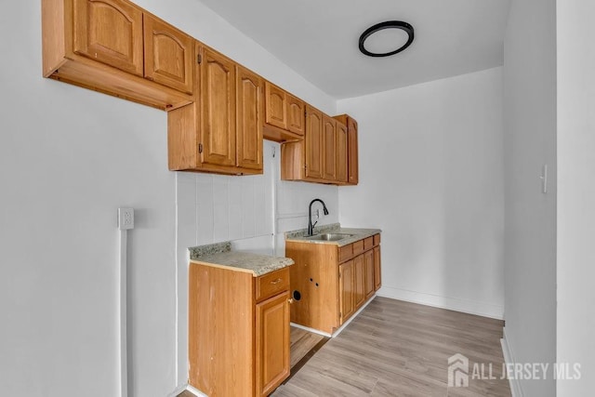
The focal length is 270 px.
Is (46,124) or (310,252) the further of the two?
(310,252)

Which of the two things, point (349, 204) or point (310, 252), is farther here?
point (349, 204)

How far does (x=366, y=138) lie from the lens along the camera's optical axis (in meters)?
3.60

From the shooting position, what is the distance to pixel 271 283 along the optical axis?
167 cm

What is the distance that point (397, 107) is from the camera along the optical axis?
11.1 ft

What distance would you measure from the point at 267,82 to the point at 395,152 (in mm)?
2014

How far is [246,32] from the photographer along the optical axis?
2254 millimetres

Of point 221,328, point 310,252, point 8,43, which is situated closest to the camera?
point 8,43

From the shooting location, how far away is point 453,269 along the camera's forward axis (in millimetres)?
3053

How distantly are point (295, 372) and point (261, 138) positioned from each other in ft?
5.78

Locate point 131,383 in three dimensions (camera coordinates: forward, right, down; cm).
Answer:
(152, -95, 105)

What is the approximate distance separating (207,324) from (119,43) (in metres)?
1.62

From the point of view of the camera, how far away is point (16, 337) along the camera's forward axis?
112cm

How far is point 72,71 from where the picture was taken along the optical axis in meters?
1.19

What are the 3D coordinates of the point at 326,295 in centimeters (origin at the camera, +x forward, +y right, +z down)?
(254, 28, 92)

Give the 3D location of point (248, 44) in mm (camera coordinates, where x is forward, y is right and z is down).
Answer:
(2334, -428, -1353)

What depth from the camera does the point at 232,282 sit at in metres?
1.61

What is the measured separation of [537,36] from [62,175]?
2.27m

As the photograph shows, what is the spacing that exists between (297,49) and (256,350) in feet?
8.24

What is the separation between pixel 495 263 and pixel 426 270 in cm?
69

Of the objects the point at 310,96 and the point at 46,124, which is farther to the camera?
the point at 310,96

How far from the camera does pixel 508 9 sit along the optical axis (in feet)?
6.47

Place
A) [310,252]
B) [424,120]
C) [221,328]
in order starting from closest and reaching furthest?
[221,328] < [310,252] < [424,120]
